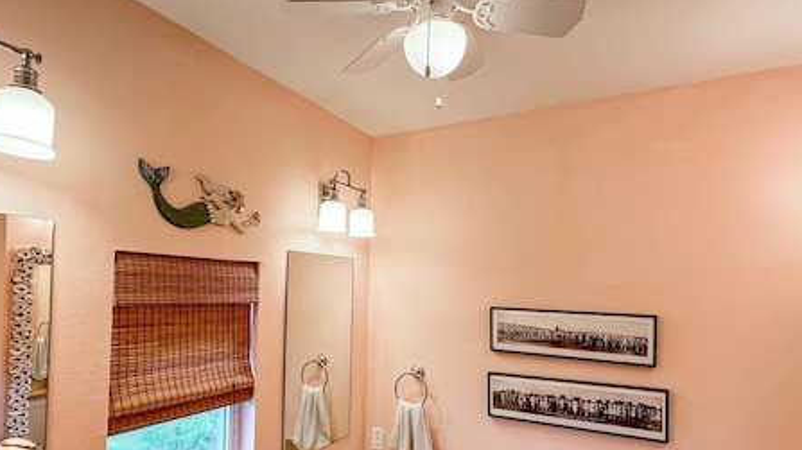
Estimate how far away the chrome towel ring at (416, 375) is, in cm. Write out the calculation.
Opposite edges: (423, 365), (423, 403)
Real size ≈ 18.9 cm
Apparent size = 403 - 365 = 38 px
Focal length ≈ 470 px
Depth = focal length * real size / apparent size = 470 * 18.9 / 38 = 233.8 cm
